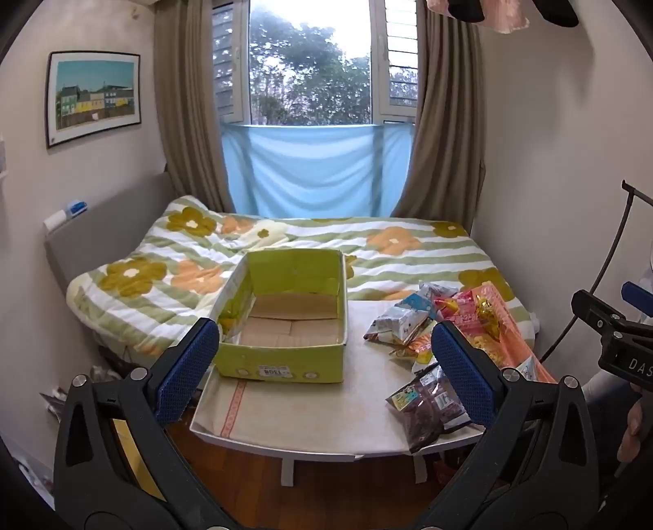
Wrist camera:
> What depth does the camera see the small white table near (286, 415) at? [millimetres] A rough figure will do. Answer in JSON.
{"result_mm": 366}
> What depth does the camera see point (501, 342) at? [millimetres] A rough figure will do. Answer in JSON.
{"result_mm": 454}
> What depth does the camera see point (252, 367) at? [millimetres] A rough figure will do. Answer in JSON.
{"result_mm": 390}
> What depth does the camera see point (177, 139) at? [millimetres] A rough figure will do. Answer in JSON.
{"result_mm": 1366}
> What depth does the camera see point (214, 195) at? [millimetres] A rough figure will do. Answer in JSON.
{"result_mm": 1615}
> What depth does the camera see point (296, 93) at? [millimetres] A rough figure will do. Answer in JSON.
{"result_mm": 1438}
